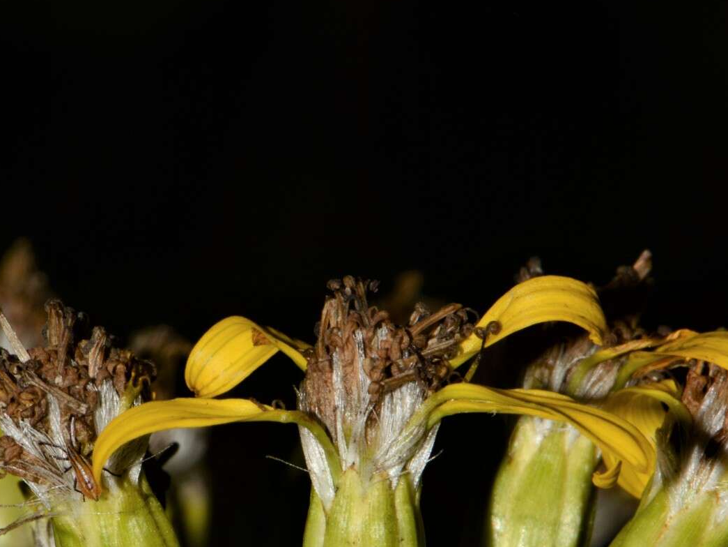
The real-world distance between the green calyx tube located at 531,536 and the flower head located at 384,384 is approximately 1 cm.
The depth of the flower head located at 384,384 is 7 cm.
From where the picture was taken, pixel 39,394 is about 8 cm away.
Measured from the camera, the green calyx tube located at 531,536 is 8 cm away.
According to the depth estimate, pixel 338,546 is 7 cm from the camera.
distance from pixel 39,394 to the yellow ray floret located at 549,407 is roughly 2 cm
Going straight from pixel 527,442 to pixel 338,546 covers 1 cm.
